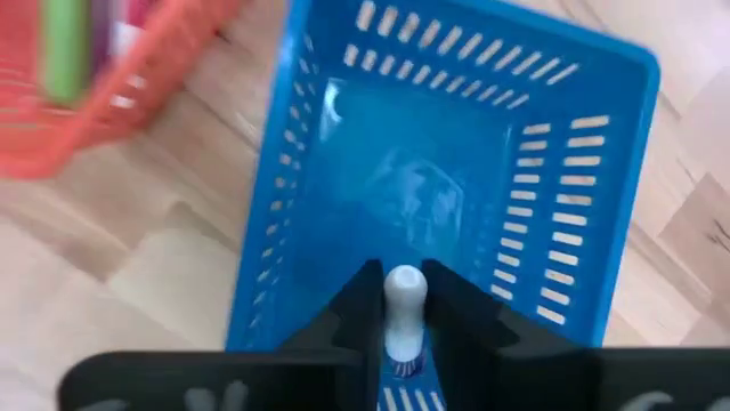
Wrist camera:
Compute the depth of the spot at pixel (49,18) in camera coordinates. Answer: roughly 113mm
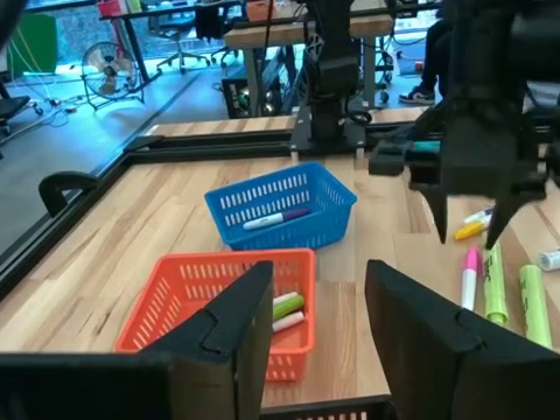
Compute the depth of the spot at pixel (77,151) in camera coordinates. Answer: roughly 3127mm
